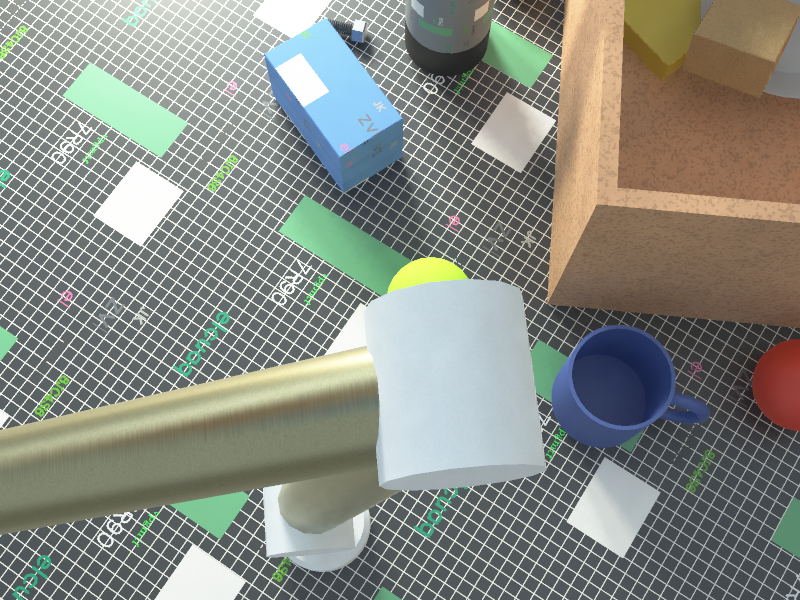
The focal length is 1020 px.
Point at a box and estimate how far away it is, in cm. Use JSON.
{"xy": [335, 104], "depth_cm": 82.5}
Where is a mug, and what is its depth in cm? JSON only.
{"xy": [619, 388], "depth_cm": 82.8}
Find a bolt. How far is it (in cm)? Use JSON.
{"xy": [351, 29], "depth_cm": 91.4}
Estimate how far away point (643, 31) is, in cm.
89.6
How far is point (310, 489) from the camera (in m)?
0.514
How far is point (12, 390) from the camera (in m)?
0.830
